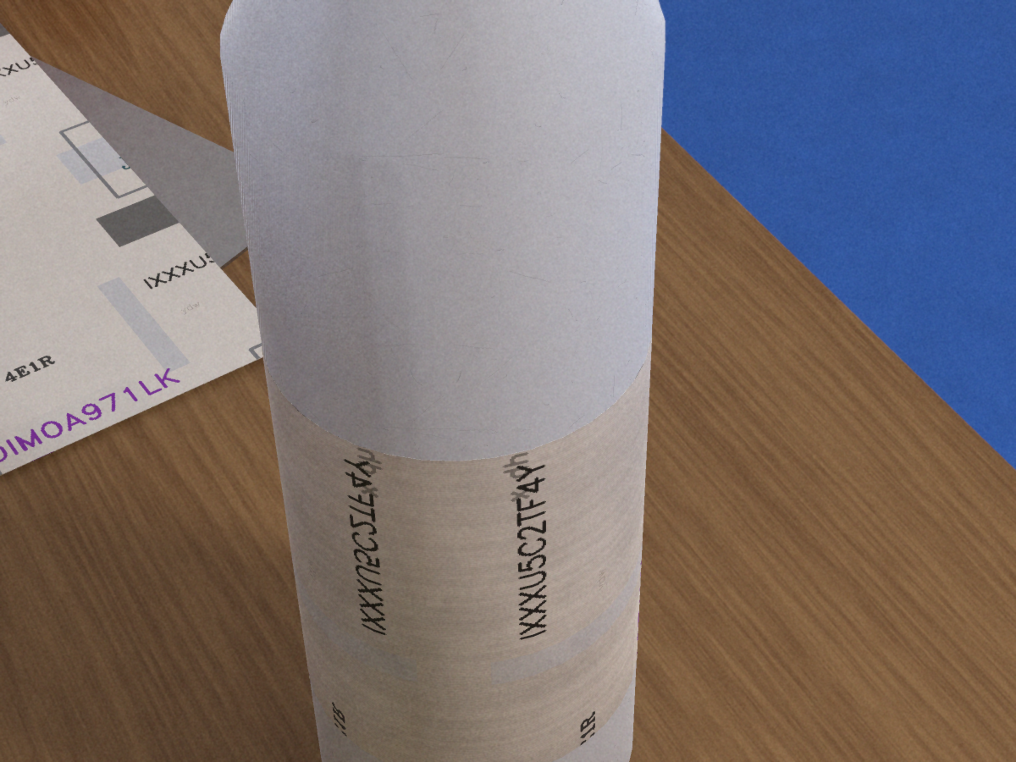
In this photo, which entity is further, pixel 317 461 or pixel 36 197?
pixel 36 197

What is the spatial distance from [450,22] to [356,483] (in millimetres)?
115

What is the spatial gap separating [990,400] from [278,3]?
1.483m

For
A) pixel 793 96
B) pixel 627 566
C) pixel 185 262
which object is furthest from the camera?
pixel 793 96

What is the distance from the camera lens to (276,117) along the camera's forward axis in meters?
0.356

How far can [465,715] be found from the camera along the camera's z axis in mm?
461

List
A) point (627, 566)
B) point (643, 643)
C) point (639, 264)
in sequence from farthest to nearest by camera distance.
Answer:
point (643, 643) > point (627, 566) > point (639, 264)

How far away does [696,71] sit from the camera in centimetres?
213.9

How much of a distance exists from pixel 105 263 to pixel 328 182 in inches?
13.74

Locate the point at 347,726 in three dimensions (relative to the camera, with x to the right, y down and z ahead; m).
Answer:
(-0.041, 0.087, 0.486)

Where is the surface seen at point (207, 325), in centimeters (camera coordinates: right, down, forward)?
(-10.4, -1.9, 66.2)

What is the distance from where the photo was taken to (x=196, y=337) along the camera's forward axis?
25.91 inches

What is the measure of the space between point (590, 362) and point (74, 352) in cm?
30.6

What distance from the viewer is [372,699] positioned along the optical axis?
468 millimetres

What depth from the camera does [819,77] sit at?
6.978ft

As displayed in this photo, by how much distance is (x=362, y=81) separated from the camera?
0.345 meters

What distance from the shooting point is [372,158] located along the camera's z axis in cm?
34.9

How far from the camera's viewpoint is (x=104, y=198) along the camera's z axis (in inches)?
28.14

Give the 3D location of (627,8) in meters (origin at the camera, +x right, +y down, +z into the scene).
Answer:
(0.023, -0.070, 0.362)

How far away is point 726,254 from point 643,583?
0.518 ft

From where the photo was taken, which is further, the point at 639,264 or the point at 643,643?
the point at 643,643

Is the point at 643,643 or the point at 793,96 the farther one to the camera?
the point at 793,96

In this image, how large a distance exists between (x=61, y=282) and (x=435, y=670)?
289mm
